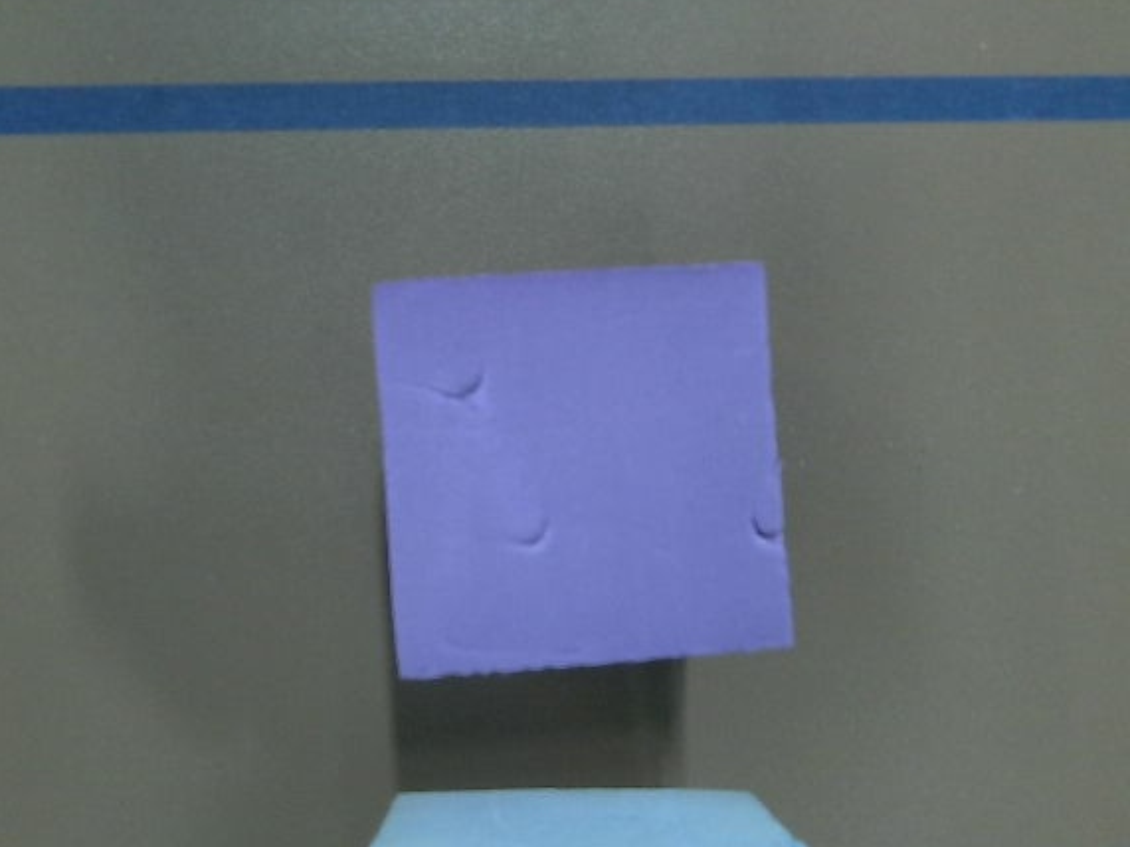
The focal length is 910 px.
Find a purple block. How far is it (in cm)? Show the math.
Location: (582, 448)
Edge pixels: (566, 271), (595, 663)
Apparent size = √((595 − 566)² + (663 − 271)²) = 393 px
Actual size ≈ 5.8 cm
Depth = focal length × actual size / apparent size = 910 × 5.8 / 393 = 13.4 cm
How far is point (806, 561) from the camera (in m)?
0.20
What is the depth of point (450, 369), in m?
0.13
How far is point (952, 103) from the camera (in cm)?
20.1
